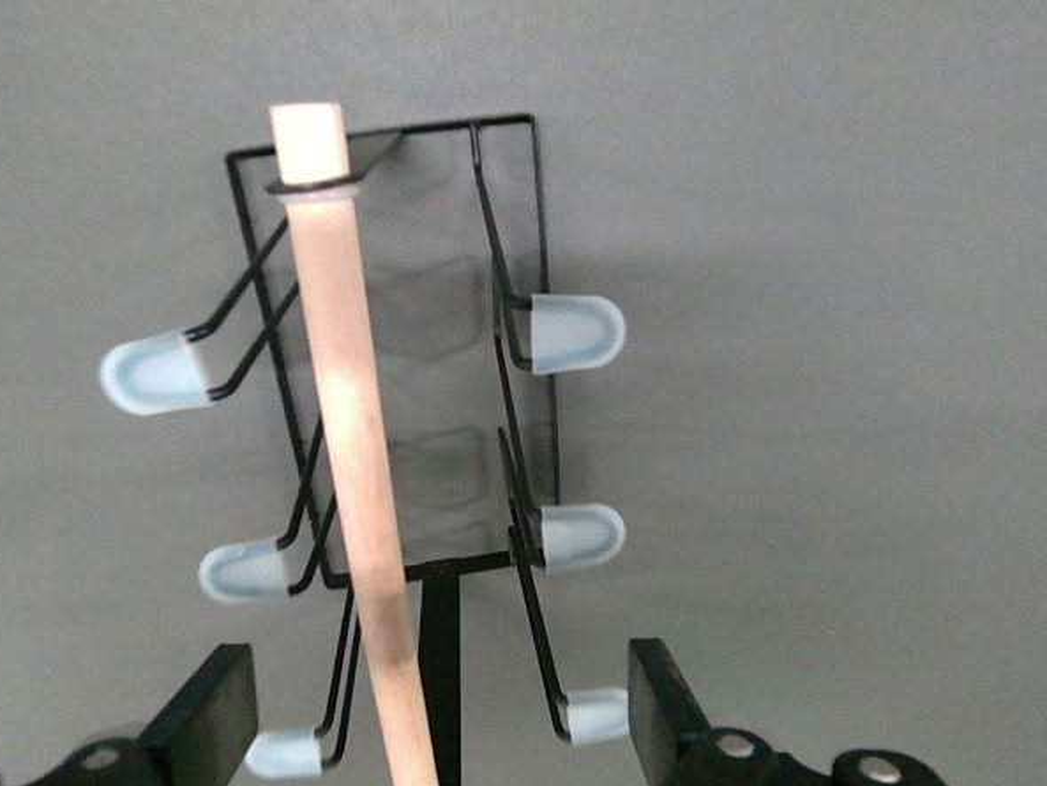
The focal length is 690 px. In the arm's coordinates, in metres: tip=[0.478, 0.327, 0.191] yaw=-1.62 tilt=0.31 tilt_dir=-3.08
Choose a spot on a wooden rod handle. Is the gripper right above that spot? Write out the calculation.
Wooden rod handle: pixel (361, 479)
Going straight down, the gripper lands at: (451, 412)
Offset right in the picture ~ -0.016 m
Offset up in the picture ~ 0.054 m, after correcting for the viewing angle (in raw pixels, the point is below the landing spot)
Picture right, in the arm's axes = (cos(yaw), sin(yaw)) = (cos(-1.62), sin(-1.62)) = (-0.049, -0.999)
Picture up, in the arm's axes = (-sin(yaw), cos(yaw)) = (0.999, -0.049)
Move = offset right * picture right + offset up * picture up = -0.016 * (-0.049, -0.999) + 0.054 * (0.999, -0.049) = (0.055, 0.013) m
New position = tip + move = (0.478, 0.327) + (0.055, 0.013) = (0.533, 0.340) m
Length of the move = sqrt(0.055**2 + 0.013**2) = 0.057 m
Lined up (within 0.02 m)? 0.057 >= 0.02, so no
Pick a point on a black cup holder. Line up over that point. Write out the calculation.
Black cup holder: pixel (440, 665)
Going straight down, the gripper lands at: (451, 412)
Offset right in the picture ~ -0.007 m
Offset up in the picture ~ -0.094 m
Picture right, in the arm's axes = (cos(yaw), sin(yaw)) = (cos(-1.62), sin(-1.62)) = (-0.049, -0.999)
Picture up, in the arm's axes = (-sin(yaw), cos(yaw)) = (0.999, -0.049)
Move = offset right * picture right + offset up * picture up = -0.007 * (-0.049, -0.999) + (-0.094) * (0.999, -0.049) = (-0.094, 0.012) m
New position = tip + move = (0.478, 0.327) + (-0.094, 0.012) = (0.384, 0.339) m
Length of the move = sqrt((-0.094)**2 + 0.012**2) = 0.095 m
Lined up before the move (within 0.02 m)? 0.095 >= 0.02, so no
